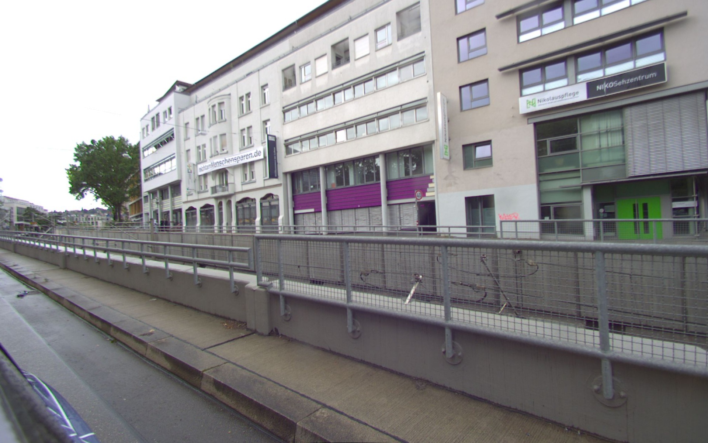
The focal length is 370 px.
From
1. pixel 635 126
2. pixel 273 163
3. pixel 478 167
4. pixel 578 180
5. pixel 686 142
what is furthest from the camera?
pixel 273 163

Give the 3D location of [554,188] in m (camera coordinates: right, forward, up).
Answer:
(11.39, 20.36, 1.69)

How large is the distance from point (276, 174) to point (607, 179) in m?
25.8

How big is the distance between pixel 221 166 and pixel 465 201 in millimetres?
27436

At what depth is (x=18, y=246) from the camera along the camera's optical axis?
645 inches

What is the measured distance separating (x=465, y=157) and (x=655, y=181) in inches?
377

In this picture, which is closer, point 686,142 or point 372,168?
point 686,142

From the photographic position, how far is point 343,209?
30754mm

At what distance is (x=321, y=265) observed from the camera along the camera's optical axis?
15.1 m

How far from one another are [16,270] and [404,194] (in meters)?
21.3

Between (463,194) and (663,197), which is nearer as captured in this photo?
(663,197)

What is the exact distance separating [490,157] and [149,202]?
179 ft

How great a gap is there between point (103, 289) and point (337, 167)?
2641cm

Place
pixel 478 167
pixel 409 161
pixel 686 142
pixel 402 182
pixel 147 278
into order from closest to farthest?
pixel 147 278, pixel 686 142, pixel 478 167, pixel 402 182, pixel 409 161

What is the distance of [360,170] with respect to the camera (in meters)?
30.2

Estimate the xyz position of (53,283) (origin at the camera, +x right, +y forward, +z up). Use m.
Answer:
(-6.77, 8.44, -1.41)

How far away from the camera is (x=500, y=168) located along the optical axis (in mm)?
21740

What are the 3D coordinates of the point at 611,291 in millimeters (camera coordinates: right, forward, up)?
(6209, 8668, -1631)

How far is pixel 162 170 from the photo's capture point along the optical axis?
51736 mm

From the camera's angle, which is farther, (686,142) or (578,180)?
(578,180)

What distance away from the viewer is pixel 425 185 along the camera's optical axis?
2568 cm

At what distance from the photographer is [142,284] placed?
6.87 metres

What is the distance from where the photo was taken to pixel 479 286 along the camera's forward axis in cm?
1078
